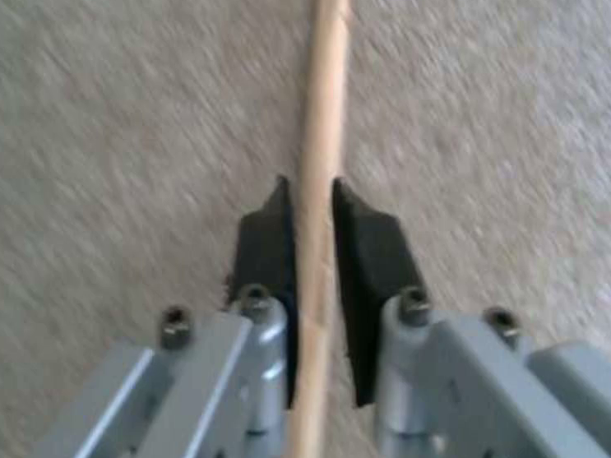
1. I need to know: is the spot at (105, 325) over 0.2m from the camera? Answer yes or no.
no
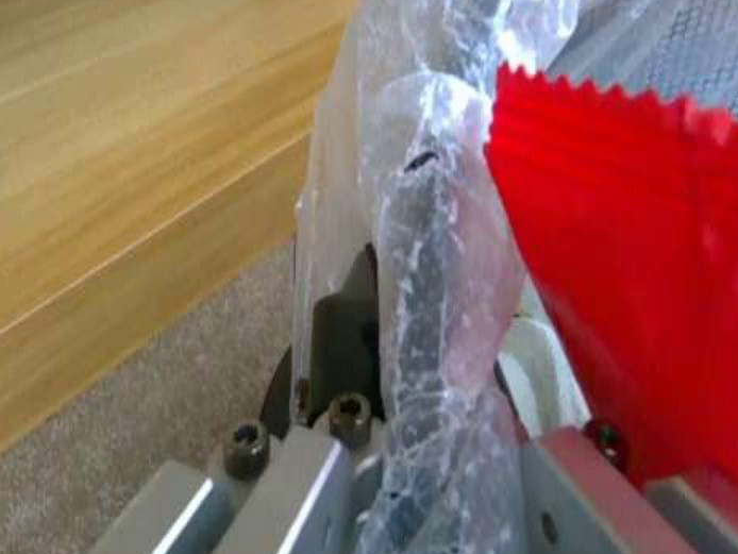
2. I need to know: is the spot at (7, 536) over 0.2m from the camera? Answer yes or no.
yes
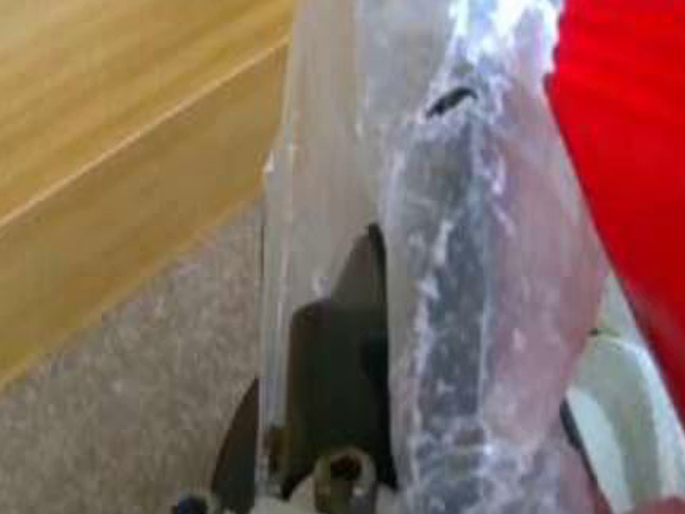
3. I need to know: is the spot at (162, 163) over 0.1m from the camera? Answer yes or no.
yes
